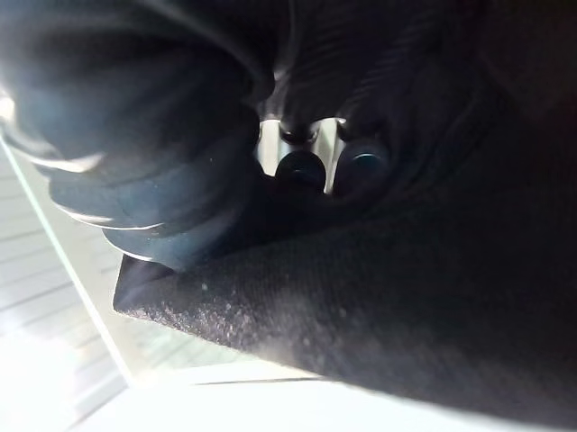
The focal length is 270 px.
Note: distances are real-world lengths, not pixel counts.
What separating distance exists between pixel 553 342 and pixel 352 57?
5.7cm

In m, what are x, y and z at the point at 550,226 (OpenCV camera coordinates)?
(0.034, 0.000, 0.034)

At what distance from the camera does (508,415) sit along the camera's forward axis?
1.25 inches

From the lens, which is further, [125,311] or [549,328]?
[125,311]

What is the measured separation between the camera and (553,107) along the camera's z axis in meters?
0.040

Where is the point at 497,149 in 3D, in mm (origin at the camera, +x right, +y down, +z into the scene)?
(36, -13, 45)

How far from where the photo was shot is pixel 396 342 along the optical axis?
42 mm

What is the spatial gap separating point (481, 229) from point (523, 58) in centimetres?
2.9

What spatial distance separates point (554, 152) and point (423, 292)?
2.8 cm

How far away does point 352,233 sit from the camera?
52 millimetres

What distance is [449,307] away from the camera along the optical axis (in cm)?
3.6

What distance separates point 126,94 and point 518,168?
0.061 metres

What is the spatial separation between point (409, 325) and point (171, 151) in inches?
1.89

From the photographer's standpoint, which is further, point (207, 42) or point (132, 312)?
point (132, 312)

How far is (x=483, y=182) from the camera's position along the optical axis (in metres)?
0.045

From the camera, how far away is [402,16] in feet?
0.155

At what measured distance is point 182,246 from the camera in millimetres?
63

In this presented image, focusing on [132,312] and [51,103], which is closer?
[51,103]

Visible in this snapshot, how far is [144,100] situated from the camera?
42 mm

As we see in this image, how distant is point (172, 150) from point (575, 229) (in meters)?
0.071

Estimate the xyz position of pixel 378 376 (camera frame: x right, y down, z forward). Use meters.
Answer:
(0.015, 0.023, 0.041)
